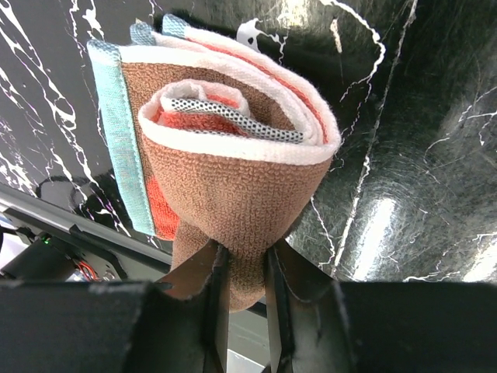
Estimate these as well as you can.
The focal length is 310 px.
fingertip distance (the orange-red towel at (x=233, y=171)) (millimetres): 61
